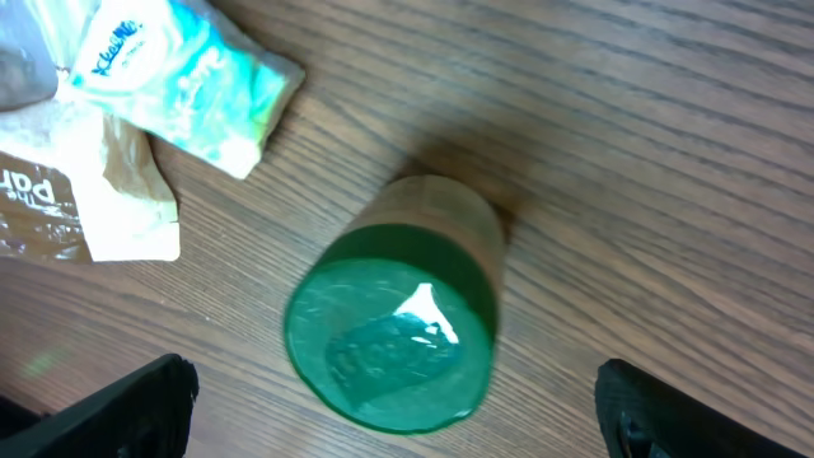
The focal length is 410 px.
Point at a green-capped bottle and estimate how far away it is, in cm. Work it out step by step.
Pixel: (391, 316)
Opposite edges: (296, 291), (497, 313)
Apparent size = sqrt((497 - 296)^2 + (313 - 291)^2) = 202 px
Real size ≈ 5.9 cm
Distance = focal length * real size / apparent size = 410 * 5.9 / 202 = 12.0 cm
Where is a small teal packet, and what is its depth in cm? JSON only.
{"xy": [171, 69], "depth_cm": 15.4}
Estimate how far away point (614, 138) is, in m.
0.16
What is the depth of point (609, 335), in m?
0.19
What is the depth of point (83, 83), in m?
0.15
